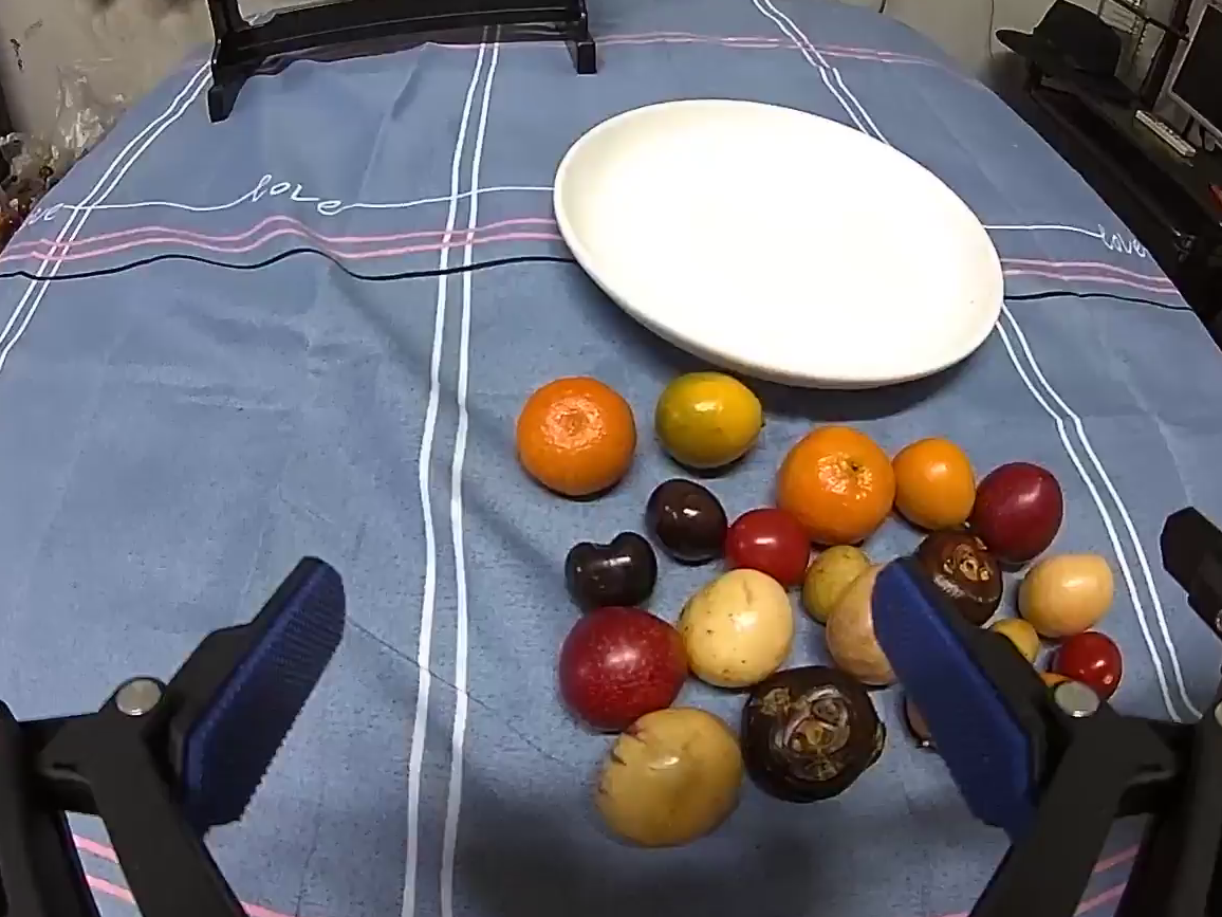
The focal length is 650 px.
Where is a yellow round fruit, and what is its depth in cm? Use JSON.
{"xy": [708, 417], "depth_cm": 24.3}
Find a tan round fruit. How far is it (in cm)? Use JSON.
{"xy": [667, 785], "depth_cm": 14.8}
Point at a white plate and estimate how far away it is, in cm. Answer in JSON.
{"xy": [784, 245], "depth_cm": 35.9}
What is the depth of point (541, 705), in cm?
19.3
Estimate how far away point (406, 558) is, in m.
0.228
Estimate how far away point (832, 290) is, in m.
0.336
